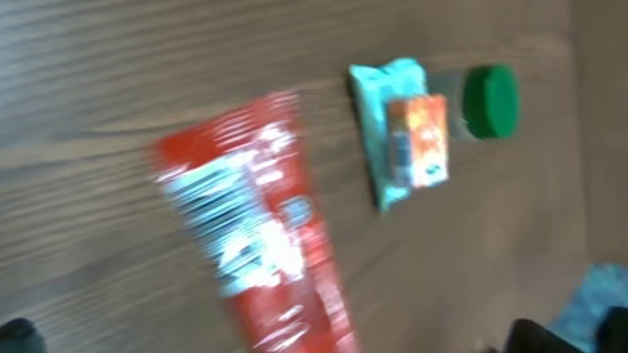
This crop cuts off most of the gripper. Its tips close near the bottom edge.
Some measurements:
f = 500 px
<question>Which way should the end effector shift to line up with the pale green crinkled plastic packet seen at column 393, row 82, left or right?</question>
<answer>right</answer>
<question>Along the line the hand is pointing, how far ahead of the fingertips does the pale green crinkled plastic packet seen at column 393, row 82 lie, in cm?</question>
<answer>34.5</answer>
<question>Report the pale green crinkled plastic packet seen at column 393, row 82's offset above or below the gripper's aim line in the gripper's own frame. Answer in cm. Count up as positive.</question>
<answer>-4.8</answer>
